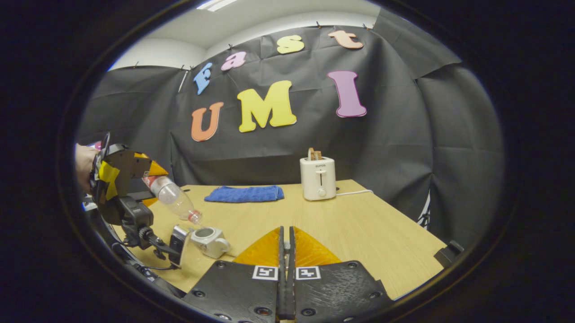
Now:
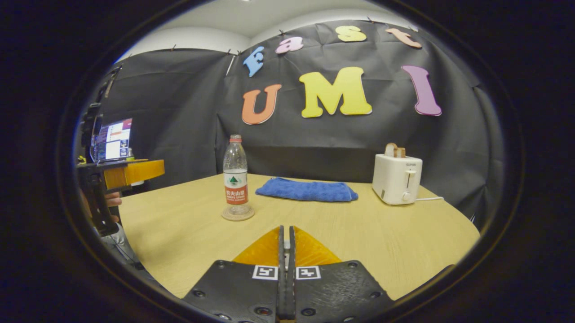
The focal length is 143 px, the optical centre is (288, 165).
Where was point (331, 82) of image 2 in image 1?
[263, 98]
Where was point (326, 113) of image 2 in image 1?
[258, 127]
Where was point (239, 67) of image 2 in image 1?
[190, 84]
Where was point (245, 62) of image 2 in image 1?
[195, 79]
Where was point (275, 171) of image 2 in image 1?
[222, 181]
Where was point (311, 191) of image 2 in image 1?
[246, 195]
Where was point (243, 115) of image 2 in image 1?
[192, 133]
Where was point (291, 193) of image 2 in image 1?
[229, 198]
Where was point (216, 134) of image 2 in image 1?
[171, 152]
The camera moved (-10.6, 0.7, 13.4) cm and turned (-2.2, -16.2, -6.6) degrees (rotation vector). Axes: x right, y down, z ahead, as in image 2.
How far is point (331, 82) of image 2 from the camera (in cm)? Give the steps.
In image 1: (263, 98)
Lens distortion: too large to triangulate
Depth by eye ~ 60.7 cm
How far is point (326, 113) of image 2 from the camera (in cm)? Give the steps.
In image 1: (258, 127)
Lens distortion: too large to triangulate
Depth by eye ~ 64.9 cm
